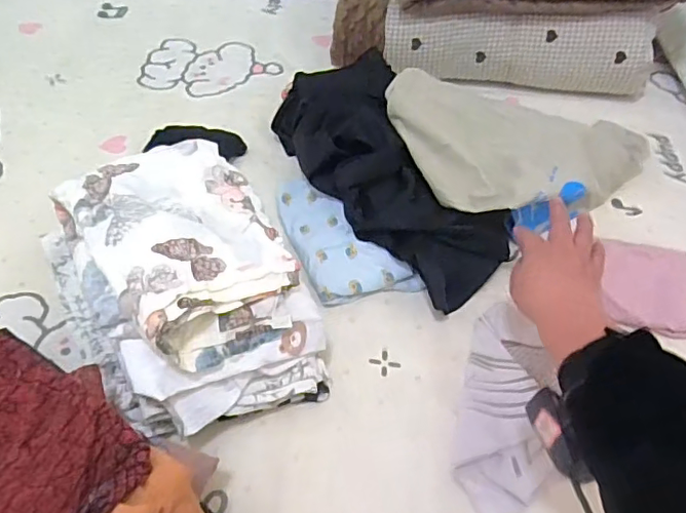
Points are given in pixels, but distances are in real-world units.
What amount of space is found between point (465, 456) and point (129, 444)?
0.292 m

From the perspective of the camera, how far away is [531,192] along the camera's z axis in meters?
0.650

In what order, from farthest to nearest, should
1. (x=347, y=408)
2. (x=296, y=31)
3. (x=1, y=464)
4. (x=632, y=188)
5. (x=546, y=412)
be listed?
(x=296, y=31)
(x=632, y=188)
(x=347, y=408)
(x=546, y=412)
(x=1, y=464)

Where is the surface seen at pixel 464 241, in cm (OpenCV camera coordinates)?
(13.9, -1.7, 65.4)

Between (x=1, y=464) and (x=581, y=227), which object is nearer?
(x=1, y=464)

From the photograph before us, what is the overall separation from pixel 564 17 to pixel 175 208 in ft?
2.051

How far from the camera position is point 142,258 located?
46.3 centimetres

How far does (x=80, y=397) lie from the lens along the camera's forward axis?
0.403 meters

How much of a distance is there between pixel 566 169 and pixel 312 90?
33.5 centimetres

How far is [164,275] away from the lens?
45.3 cm

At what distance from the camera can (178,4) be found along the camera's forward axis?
1.042 m

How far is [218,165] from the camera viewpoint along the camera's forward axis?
1.893 feet

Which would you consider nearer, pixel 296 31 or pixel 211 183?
pixel 211 183

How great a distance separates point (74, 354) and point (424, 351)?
1.152 ft

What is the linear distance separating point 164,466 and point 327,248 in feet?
1.098

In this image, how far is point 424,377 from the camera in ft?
1.892

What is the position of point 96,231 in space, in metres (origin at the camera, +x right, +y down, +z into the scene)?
(-0.209, -0.021, 0.487)

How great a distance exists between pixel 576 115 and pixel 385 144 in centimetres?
34.7

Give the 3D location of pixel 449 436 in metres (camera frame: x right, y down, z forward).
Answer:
(0.099, 0.168, 0.534)

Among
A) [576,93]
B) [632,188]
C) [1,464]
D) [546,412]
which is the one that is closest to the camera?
[1,464]

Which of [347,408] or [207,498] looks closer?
[207,498]

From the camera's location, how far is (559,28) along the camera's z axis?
82.8 cm

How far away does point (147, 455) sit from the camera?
0.394 metres
